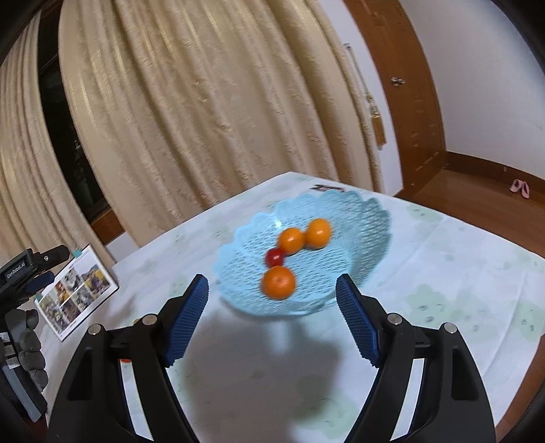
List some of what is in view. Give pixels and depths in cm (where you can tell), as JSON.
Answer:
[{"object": "pale tablecloth", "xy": [460, 273]}, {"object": "basket", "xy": [361, 218], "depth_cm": 25.8}, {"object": "small red tomato", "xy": [274, 257], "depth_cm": 27.4}]

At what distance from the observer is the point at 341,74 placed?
0.737 metres

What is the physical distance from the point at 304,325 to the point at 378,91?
142.7cm

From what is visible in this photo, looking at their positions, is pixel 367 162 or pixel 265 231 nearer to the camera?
pixel 265 231

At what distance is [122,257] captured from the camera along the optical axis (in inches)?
30.30

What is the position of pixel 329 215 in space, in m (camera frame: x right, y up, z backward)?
(0.089, 0.011, -0.305)

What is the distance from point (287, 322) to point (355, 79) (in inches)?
40.09

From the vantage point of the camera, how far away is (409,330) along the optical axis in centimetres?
6.0

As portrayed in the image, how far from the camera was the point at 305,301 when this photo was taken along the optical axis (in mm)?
219

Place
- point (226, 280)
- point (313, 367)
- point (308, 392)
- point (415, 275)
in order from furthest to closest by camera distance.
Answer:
point (226, 280) > point (415, 275) > point (313, 367) > point (308, 392)

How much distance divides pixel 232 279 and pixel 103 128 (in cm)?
77.9

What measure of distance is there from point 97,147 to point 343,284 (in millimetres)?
855

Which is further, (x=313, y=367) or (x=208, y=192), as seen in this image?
(x=208, y=192)

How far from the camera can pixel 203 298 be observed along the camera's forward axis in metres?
0.104

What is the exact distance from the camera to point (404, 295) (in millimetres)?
169

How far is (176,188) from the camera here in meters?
0.768

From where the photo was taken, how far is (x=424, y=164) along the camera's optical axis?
1454 millimetres

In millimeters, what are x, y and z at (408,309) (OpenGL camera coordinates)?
(131, -82, -154)
